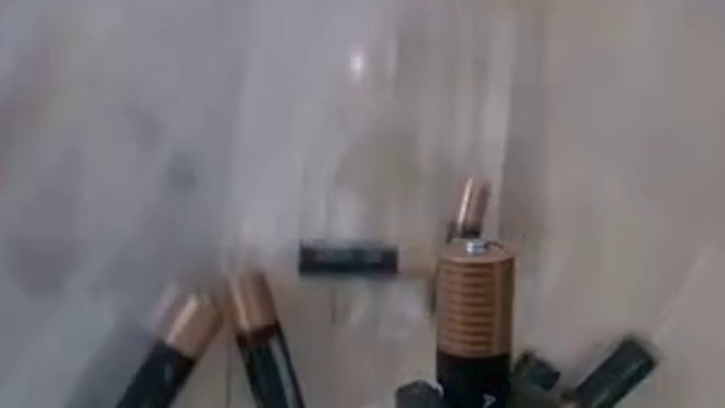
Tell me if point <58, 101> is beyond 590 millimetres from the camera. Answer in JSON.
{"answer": false}
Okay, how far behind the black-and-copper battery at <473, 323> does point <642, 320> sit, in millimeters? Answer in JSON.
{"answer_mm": 170}
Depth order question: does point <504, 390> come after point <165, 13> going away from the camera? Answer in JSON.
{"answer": false}
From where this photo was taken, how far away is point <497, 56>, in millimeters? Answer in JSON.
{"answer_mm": 269}
